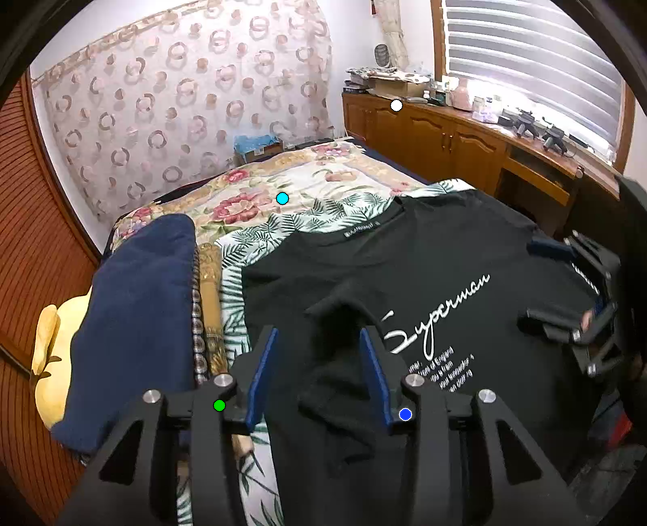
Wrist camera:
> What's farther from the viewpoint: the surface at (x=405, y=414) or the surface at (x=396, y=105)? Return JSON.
{"result": "surface at (x=396, y=105)"}
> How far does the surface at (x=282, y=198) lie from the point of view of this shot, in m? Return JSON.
{"result_m": 0.990}
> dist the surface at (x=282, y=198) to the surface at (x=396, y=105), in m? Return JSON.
{"result_m": 1.185}
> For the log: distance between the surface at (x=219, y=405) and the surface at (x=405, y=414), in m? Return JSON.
{"result_m": 0.055}
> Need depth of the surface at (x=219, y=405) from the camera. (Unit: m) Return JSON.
{"result_m": 0.061}
